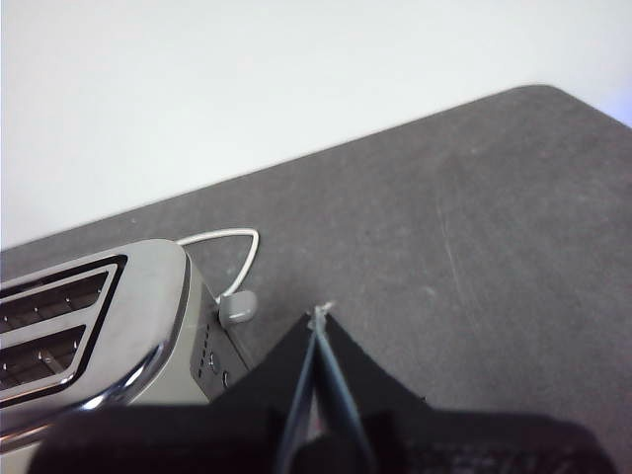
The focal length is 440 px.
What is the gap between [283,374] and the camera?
91 mm

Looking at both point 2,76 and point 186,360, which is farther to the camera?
point 2,76

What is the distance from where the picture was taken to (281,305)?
0.506 m

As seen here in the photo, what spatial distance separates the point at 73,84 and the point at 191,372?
60.2cm

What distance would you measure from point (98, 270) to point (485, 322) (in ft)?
1.077

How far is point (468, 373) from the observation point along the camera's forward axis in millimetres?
377

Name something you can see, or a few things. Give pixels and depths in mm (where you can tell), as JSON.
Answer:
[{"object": "dark table", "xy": [474, 257], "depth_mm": 482}, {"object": "white cable", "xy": [251, 258]}]

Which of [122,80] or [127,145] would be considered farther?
[127,145]

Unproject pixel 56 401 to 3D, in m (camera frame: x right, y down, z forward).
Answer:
(-0.138, 0.086, 0.231)

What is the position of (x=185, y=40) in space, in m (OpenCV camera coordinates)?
(-0.205, -0.288, 0.661)

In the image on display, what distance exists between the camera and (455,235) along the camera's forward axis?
518mm

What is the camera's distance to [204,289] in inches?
12.61

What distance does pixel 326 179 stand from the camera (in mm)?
708

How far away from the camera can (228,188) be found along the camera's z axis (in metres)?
0.778

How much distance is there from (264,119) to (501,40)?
0.402 m

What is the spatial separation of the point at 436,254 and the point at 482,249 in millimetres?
48

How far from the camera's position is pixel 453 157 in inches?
25.64

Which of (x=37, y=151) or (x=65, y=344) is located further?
(x=37, y=151)
